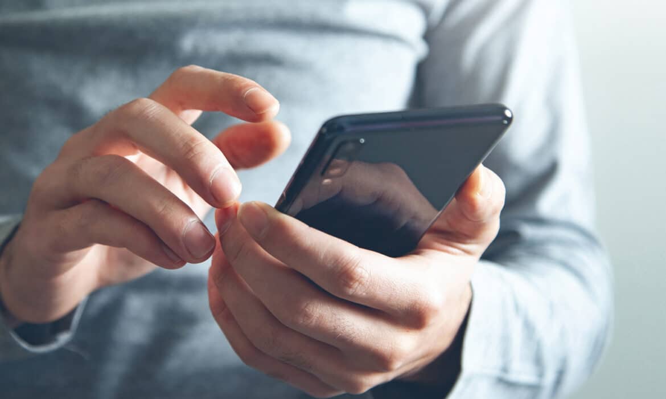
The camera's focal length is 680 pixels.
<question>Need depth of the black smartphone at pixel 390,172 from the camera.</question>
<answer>29.4 centimeters</answer>
